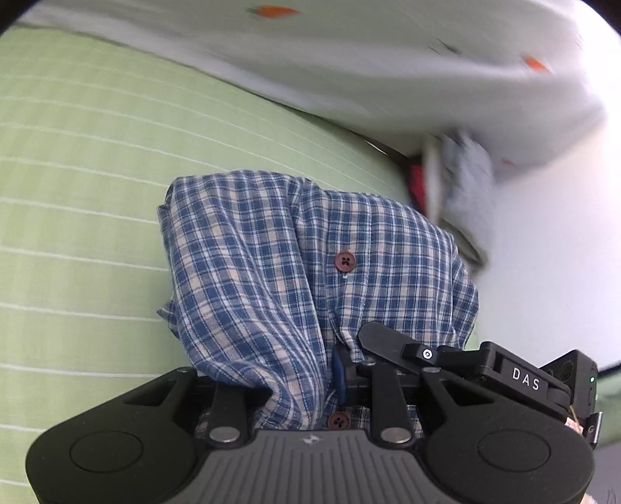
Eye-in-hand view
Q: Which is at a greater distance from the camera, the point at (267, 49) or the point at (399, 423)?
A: the point at (267, 49)
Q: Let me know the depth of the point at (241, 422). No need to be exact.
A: 63 millimeters
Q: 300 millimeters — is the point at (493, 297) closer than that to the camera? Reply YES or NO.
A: NO
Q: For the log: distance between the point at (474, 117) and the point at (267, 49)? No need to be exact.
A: 444 millimeters
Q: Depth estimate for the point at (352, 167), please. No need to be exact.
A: 559 millimeters
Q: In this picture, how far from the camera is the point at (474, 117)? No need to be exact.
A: 476 millimeters
